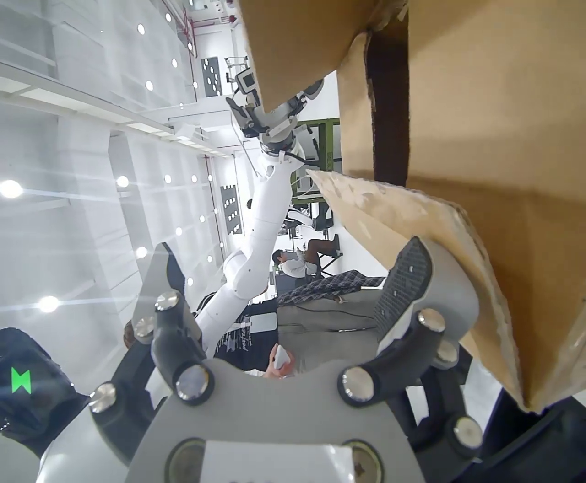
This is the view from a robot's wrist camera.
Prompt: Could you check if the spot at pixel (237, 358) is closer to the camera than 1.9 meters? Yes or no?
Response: yes

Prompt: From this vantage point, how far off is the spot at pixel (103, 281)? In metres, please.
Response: ~4.0 meters

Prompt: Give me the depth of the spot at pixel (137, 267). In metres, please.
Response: ~4.6 meters

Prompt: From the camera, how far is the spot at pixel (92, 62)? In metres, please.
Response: ~3.4 meters

